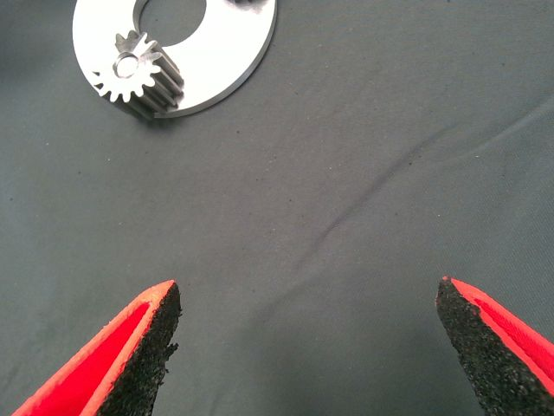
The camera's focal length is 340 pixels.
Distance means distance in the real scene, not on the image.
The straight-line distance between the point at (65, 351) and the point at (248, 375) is 109mm.
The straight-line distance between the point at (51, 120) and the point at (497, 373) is 262mm.
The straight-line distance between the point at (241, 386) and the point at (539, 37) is 251mm.
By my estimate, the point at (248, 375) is 178mm from the camera.
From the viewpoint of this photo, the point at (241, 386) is 178mm away.
